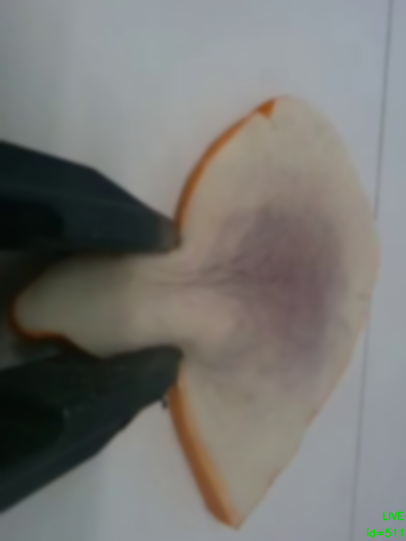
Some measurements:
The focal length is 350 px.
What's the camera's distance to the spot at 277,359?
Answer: 110 millimeters
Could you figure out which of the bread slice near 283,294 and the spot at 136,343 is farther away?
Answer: the bread slice near 283,294
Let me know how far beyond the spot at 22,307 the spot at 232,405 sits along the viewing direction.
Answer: 30 millimeters
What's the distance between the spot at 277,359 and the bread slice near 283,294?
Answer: 20 millimeters
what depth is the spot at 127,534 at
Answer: 95 millimeters
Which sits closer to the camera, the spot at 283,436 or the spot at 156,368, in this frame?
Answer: the spot at 156,368
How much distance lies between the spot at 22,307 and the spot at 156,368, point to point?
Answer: 29 millimeters
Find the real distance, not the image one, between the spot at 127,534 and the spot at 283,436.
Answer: 53 millimeters
